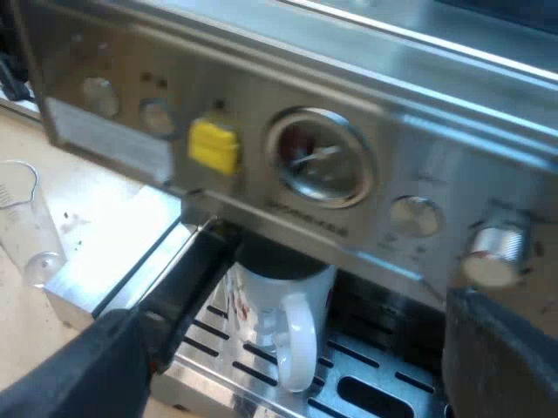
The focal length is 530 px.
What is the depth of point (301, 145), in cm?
20.9
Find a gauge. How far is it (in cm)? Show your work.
Position in the image: (320, 156)
Edges: (290, 112), (352, 204)
Apparent span = √((352 − 290)² + (204 − 112)²) = 111 px
True span ≈ 4.5 cm
Depth = focal length × true span / apparent span = 530 × 4.5 / 111 = 21.5 cm
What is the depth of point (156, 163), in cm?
25.1
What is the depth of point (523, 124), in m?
0.166
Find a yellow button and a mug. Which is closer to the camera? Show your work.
Yellow button: pixel (214, 145), depth ≈ 22.2 cm
Mug: pixel (277, 315), depth ≈ 35.4 cm
Compare the depths: 22.2 < 35.4
Closer: yellow button
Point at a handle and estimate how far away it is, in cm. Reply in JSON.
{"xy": [297, 344], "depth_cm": 33.5}
